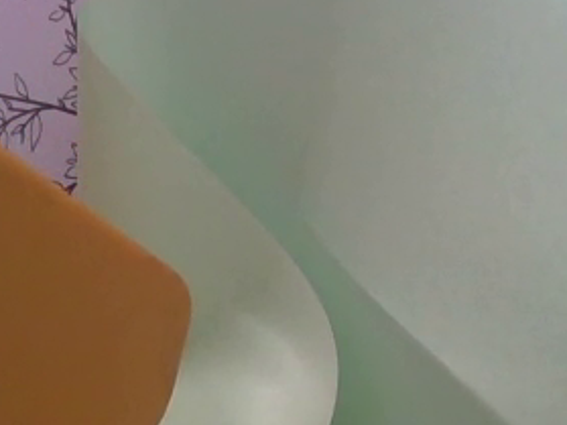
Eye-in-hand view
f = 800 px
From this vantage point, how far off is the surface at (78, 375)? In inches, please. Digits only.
2.5

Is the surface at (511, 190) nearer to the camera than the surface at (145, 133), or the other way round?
surface at (511, 190)

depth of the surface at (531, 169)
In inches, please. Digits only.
3.2

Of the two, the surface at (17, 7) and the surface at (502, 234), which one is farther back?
surface at (17, 7)

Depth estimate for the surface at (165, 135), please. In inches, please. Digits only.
4.2

